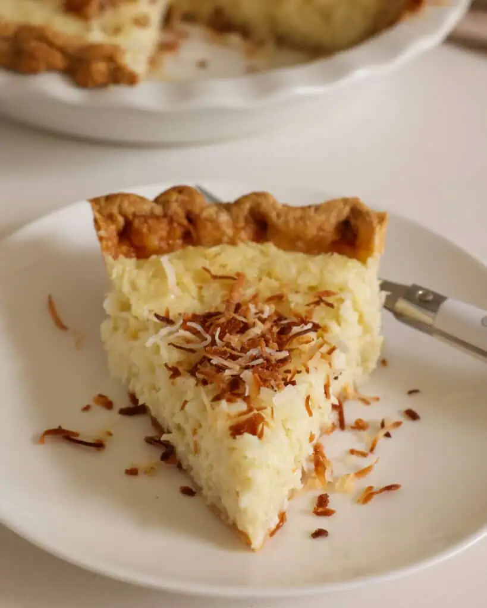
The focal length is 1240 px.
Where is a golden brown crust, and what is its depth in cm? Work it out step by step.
Pixel: (234, 225)
Endpoints: (96, 220), (385, 227)
Apparent span = sqrt((385 - 96)^2 + (227 - 220)^2) = 289 px
Real span: about 9.5 cm
Distance from the camera = focal length * real span / apparent span = 1240 * 9.5 / 289 = 40.8 cm
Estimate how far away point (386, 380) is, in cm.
38.7
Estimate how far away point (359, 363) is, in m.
0.390
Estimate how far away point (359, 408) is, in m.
0.377
